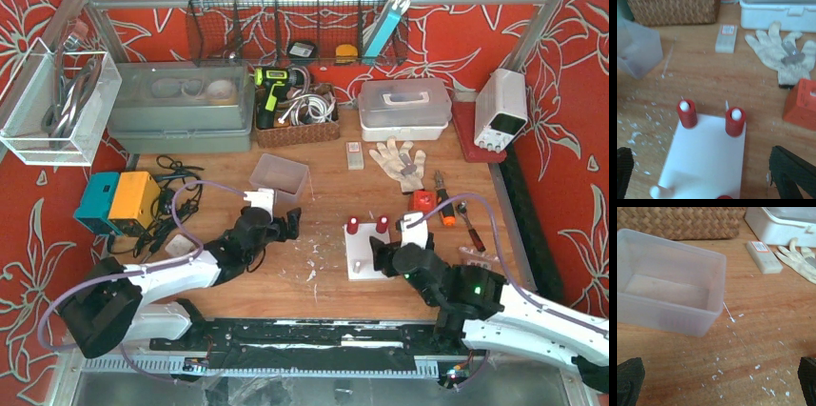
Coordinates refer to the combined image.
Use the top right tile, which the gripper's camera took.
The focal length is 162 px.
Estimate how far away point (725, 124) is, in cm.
26.6
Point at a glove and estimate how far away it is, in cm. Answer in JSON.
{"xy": [784, 53], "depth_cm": 38.6}
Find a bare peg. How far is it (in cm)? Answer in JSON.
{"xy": [657, 191], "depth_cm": 18.3}
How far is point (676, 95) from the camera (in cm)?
35.4
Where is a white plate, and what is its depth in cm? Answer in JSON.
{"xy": [707, 153], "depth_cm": 26.2}
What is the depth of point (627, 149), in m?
0.091
